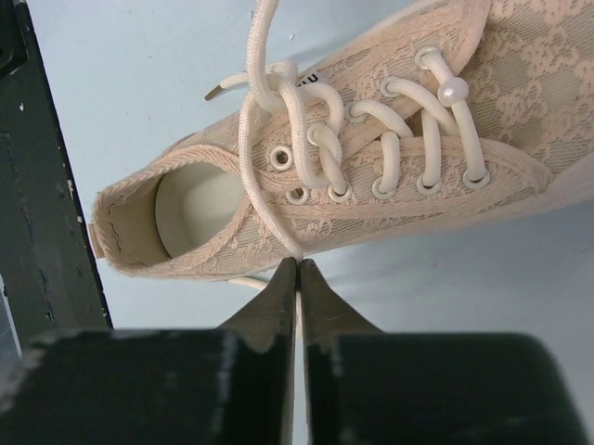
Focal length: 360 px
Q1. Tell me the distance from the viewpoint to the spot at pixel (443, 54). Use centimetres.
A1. 12.6 cm

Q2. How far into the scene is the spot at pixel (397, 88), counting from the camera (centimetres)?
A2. 12.7 cm

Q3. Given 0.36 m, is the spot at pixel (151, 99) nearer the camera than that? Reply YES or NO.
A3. YES

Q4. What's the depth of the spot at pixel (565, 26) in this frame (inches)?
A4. 4.5 in

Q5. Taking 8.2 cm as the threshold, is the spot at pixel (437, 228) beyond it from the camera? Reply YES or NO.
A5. YES

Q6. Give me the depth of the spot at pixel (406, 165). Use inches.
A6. 5.1 in

